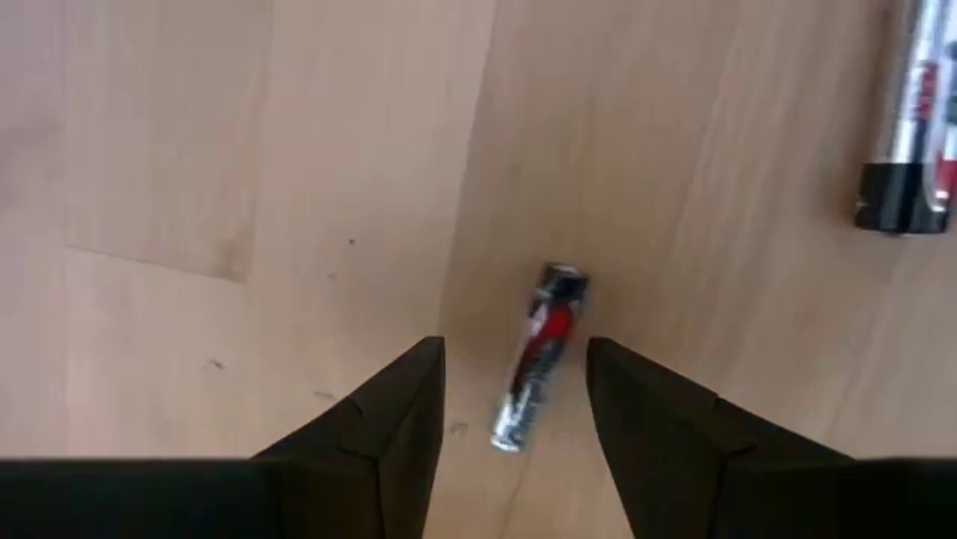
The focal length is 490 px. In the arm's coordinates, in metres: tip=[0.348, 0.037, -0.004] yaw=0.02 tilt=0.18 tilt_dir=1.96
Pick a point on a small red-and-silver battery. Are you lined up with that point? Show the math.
Small red-and-silver battery: at (540, 337)
Where the gripper would land: (526, 355)
Error right in the picture ≈ 0.003 m
Error up in the picture ≈ 0.004 m
Picture right, in the arm's axes = (cos(yaw), sin(yaw)) = (cos(0.02), sin(0.02)) = (1.000, 0.020)
Picture up, in the arm's axes = (-sin(yaw), cos(yaw)) = (-0.020, 1.000)
Move = error right × picture right + error up × picture up = 0.003 × (1.000, 0.020) + 0.004 × (-0.020, 1.000) = (0.003, 0.004) m
New position = tip + move = (0.348, 0.037) + (0.003, 0.004) = (0.351, 0.041) m
Length of the move = √(0.003² + 0.004²) = 0.005 m
Lined up (within 0.02 m)? 0.005 < 0.02, so yes
